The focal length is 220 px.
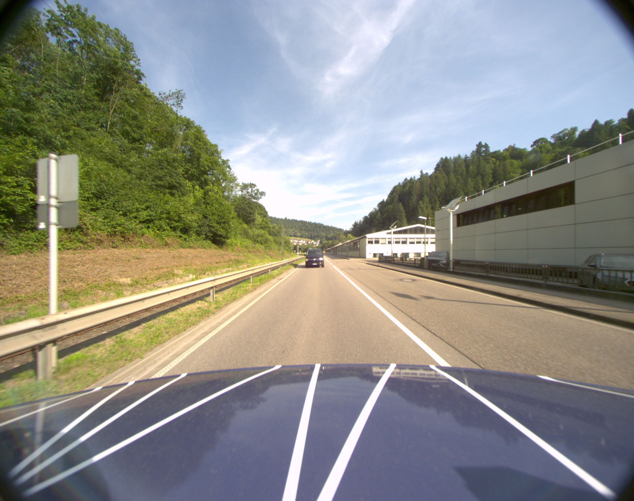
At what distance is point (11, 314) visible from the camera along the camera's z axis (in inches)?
278

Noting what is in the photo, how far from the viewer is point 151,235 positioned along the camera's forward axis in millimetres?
19421

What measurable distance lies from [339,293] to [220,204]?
1034 inches

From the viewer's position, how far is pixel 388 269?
18.3m

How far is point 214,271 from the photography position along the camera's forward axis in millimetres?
20893

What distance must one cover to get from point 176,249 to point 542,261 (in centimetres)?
3002

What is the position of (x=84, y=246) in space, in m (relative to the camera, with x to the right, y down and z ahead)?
(-14.42, -0.39, 13.72)

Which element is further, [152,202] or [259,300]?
[152,202]

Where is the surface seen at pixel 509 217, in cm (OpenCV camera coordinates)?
(1616, -304, 1884)

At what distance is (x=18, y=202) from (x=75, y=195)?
5667 millimetres

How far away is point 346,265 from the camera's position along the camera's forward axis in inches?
1000

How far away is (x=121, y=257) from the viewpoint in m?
14.4

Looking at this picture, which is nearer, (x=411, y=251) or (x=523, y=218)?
(x=523, y=218)

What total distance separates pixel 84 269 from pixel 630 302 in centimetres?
2047

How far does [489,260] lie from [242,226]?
6767 cm

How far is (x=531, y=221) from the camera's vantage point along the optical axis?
16222 mm

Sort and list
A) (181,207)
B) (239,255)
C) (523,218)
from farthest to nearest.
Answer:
(239,255)
(181,207)
(523,218)

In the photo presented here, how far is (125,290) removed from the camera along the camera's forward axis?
11.5 meters

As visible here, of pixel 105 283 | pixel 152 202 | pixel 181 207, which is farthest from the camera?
pixel 181 207

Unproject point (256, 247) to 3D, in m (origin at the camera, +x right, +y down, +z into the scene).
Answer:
(-14.18, -1.14, 50.97)

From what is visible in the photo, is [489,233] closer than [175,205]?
Yes

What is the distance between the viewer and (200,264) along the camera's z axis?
69.5 ft

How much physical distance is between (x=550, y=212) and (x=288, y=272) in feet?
61.9
